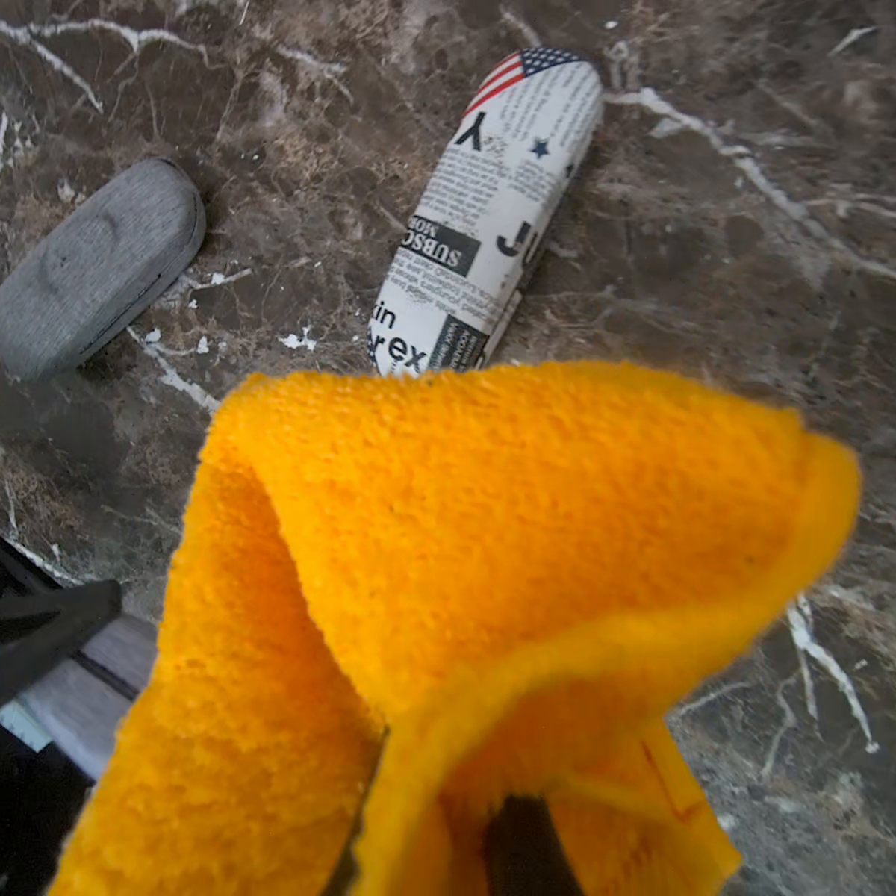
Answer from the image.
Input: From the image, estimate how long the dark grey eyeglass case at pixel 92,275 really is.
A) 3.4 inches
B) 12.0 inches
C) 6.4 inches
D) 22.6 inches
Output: C) 6.4 inches
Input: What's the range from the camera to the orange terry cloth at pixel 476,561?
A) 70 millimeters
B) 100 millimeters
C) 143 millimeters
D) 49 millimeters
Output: A) 70 millimeters
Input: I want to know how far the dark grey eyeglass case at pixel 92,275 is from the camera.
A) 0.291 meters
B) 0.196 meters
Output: A) 0.291 meters
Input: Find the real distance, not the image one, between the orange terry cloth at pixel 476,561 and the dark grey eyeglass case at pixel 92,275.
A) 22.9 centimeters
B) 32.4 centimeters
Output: B) 32.4 centimeters
